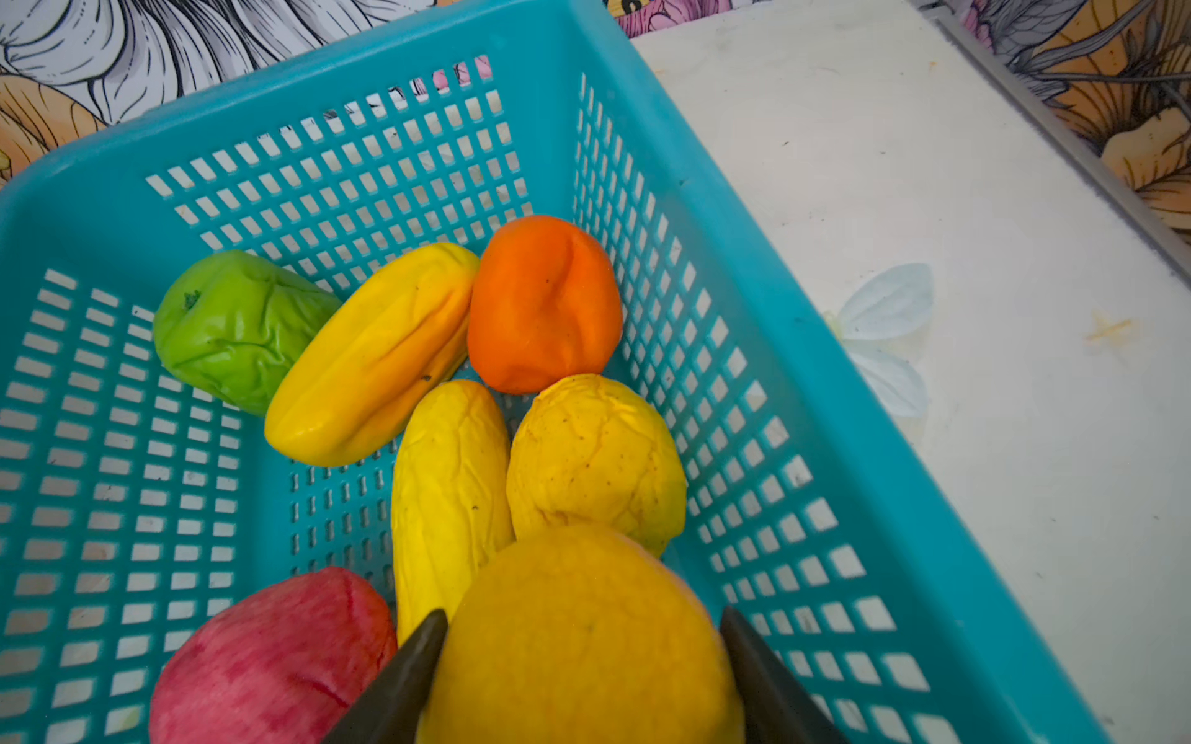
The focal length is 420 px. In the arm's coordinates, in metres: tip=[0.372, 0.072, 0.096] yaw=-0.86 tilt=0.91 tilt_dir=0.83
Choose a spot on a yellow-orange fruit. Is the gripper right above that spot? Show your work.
Yellow-orange fruit: pixel (580, 658)
Where the gripper would land: (579, 633)
Offset right in the picture ≈ 0.004 m
Offset up in the picture ≈ -0.003 m
Picture right, in the arm's axes = (cos(yaw), sin(yaw)) = (cos(-0.86), sin(-0.86)) = (0.652, -0.758)
Picture up, in the arm's axes = (-sin(yaw), cos(yaw)) = (0.758, 0.652)
Move = offset right × picture right + offset up × picture up = 0.004 × (0.652, -0.758) + (-0.003) × (0.758, 0.652) = (0.000, -0.005) m
Goal = tip + move = (0.372, 0.072) + (0.000, -0.005) = (0.372, 0.067) m
Distance to move = √(0.000² + (-0.005)²) = 0.005 m
Lined up (within 0.02 m)? 0.005 < 0.02, so yes
